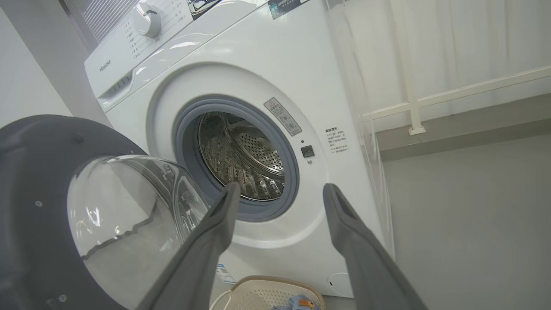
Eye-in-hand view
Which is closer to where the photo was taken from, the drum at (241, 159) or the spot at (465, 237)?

the spot at (465, 237)

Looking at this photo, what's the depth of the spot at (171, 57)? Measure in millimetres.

385 millimetres

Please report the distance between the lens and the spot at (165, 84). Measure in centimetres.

42.9 centimetres

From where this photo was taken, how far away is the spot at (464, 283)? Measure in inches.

19.1 inches

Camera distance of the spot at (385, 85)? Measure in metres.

0.993 metres

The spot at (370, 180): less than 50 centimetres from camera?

yes

